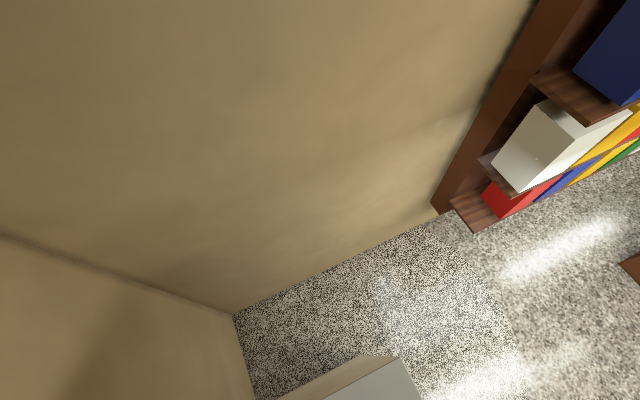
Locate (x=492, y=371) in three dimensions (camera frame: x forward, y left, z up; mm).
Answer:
(2210, -1293, -1286)

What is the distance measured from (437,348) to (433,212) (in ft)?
3.640

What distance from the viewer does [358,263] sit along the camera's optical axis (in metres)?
2.667

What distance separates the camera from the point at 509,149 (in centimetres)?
129.3

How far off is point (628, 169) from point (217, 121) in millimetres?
3900

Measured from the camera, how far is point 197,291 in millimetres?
1802

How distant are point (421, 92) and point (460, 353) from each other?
2083 mm

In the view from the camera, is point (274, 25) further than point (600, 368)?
No

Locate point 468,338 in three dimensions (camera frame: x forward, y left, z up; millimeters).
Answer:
(2323, -1170, -1091)

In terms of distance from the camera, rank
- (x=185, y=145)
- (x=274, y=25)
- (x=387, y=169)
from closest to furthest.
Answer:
(x=274, y=25), (x=185, y=145), (x=387, y=169)

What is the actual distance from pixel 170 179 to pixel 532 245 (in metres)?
2.939

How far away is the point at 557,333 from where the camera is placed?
229.1cm

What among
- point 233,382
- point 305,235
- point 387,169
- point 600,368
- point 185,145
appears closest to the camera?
point 185,145

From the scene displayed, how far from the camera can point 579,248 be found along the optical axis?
257.7cm

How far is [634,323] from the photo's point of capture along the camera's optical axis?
2.283 m

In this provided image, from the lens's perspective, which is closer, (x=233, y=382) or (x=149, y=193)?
(x=149, y=193)

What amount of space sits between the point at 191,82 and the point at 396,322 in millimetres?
2330

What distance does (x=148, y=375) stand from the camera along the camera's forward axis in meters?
1.193

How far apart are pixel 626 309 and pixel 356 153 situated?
2.706m

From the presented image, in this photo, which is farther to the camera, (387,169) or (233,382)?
(233,382)

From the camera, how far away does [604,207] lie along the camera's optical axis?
2.732m

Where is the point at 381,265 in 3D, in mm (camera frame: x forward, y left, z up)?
(2643, -551, -587)

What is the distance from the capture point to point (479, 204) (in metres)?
1.849
